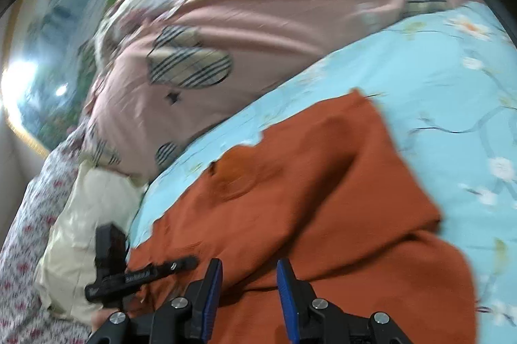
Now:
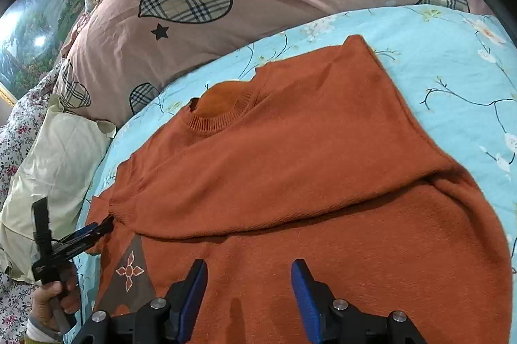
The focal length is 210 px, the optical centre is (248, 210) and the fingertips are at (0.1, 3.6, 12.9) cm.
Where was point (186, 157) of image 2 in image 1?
[210, 218]
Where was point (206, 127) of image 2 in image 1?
[225, 191]
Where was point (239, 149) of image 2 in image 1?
[252, 212]
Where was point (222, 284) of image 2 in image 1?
[242, 327]
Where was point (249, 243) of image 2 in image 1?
[262, 296]
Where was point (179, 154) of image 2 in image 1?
[204, 216]
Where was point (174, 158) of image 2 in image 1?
[201, 219]
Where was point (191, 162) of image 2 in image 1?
[215, 223]
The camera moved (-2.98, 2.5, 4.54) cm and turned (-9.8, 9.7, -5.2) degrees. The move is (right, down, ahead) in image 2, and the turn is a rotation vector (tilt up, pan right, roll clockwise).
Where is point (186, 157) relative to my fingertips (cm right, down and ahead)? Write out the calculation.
In image 1: (210, 218)
Lens distortion: too large to triangulate
Depth ≈ 29.2 cm
Right of the camera ≈ -9.1 cm
Down from the camera ≈ -7.8 cm
Offset = (right, down, depth) - fingertips = (-9.1, -7.8, 29.2) - (0.1, 3.6, 12.9) = (-9.2, -11.4, 16.3) cm
Is that point where the fingertips would close? no
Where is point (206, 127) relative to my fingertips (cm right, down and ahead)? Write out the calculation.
In image 1: (225, 191)
Lens distortion: too large to triangulate
Depth ≈ 28.9 cm
Right of the camera ≈ -6.2 cm
Down from the camera ≈ -12.3 cm
Offset = (right, down, depth) - fingertips = (-6.2, -12.3, 28.9) - (0.1, 3.6, 12.9) = (-6.3, -15.9, 16.0) cm
Is that point where the fingertips would close? no
